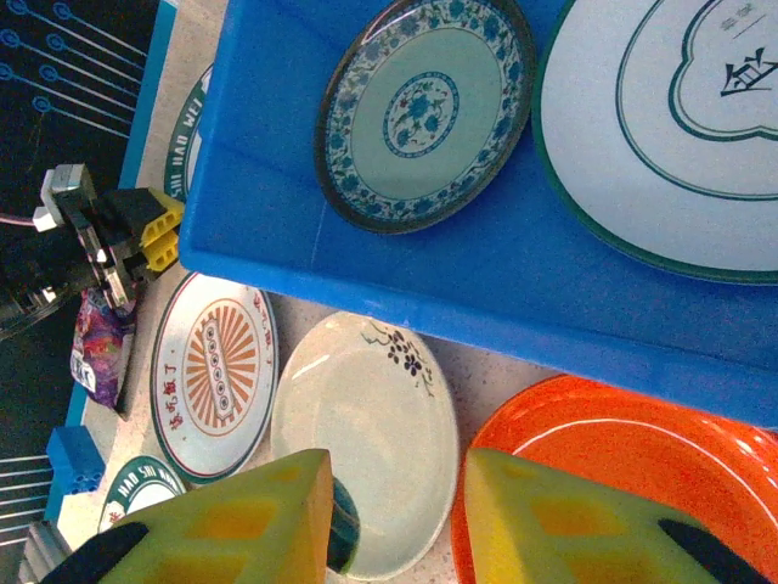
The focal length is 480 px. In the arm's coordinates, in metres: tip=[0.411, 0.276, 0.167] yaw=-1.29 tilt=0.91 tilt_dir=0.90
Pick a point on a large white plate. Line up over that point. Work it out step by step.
Large white plate: pixel (362, 389)
Going straight down, the gripper lands at: (601, 438)
Offset right in the image ~ -0.140 m
Offset up in the image ~ 0.027 m
Image right, in the arm's axes = (cos(yaw), sin(yaw)) = (cos(-1.29), sin(-1.29)) = (0.277, -0.961)
Image up, in the arm's axes = (-sin(yaw), cos(yaw)) = (0.961, 0.277)
Move = offset right * image right + offset up * image up = -0.140 * (0.277, -0.961) + 0.027 * (0.961, 0.277) = (-0.013, 0.142) m
Goal = tip + move = (0.411, 0.276) + (-0.013, 0.142) = (0.398, 0.418) m
Distance to move = sqrt((-0.013)**2 + 0.142**2) = 0.143 m
Lined up already (within 0.02 m)? 0.143 >= 0.02, so no
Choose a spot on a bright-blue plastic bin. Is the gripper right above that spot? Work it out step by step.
Bright-blue plastic bin: pixel (512, 279)
Going straight down, the gripper lands at: (601, 438)
Offset right in the image ~ -0.034 m
Offset up in the image ~ 0.078 m
Image right, in the arm's axes = (cos(yaw), sin(yaw)) = (cos(-1.29), sin(-1.29)) = (0.277, -0.961)
Image up, in the arm's axes = (-sin(yaw), cos(yaw)) = (0.961, 0.277)
Move = offset right * image right + offset up * image up = -0.034 * (0.277, -0.961) + 0.078 * (0.961, 0.277) = (0.066, 0.054) m
Goal = tip + move = (0.411, 0.276) + (0.066, 0.054) = (0.477, 0.330) m
Distance to move = sqrt(0.066**2 + 0.054**2) = 0.085 m
Lined up (within 0.02 m)? 0.085 >= 0.02, so no
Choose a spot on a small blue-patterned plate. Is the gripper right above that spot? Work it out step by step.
Small blue-patterned plate: pixel (426, 108)
Going straight down, the gripper lands at: (601, 438)
Offset right in the image ~ -0.075 m
Offset up in the image ~ 0.189 m
Image right, in the arm's axes = (cos(yaw), sin(yaw)) = (cos(-1.29), sin(-1.29)) = (0.277, -0.961)
Image up, in the arm's axes = (-sin(yaw), cos(yaw)) = (0.961, 0.277)
Move = offset right * image right + offset up * image up = -0.075 * (0.277, -0.961) + 0.189 * (0.961, 0.277) = (0.161, 0.124) m
Goal = tip + move = (0.411, 0.276) + (0.161, 0.124) = (0.572, 0.400) m
Distance to move = sqrt(0.161**2 + 0.124**2) = 0.203 m
Lined up (within 0.02 m)? 0.203 >= 0.02, so no
